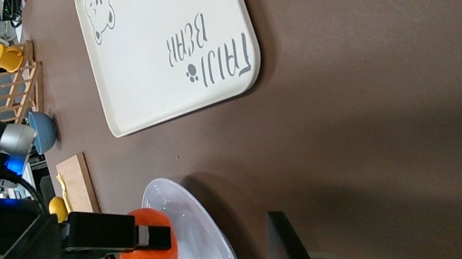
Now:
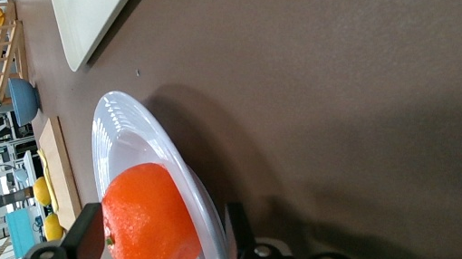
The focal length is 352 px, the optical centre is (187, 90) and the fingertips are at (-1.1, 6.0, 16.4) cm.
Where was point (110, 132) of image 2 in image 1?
[157, 204]
